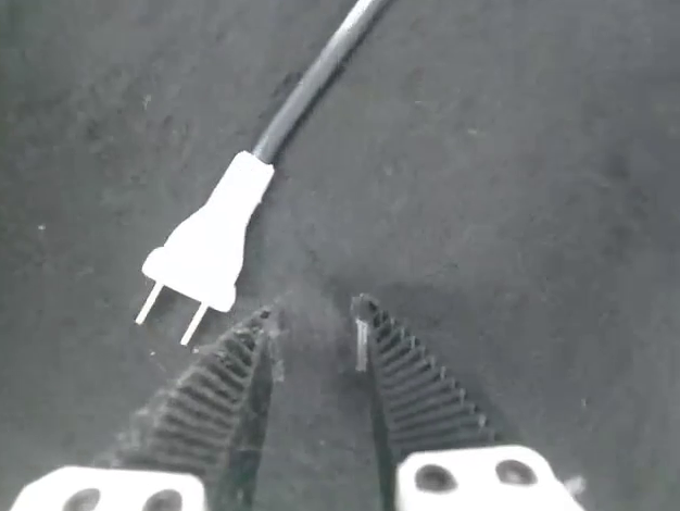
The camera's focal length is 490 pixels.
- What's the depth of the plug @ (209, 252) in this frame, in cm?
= 13.2
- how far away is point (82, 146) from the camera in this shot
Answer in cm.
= 12.6
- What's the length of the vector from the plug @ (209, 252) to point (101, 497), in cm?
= 7.1
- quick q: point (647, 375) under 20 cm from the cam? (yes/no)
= Yes
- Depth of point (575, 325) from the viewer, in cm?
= 15.4
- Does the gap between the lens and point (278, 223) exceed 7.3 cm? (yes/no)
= Yes
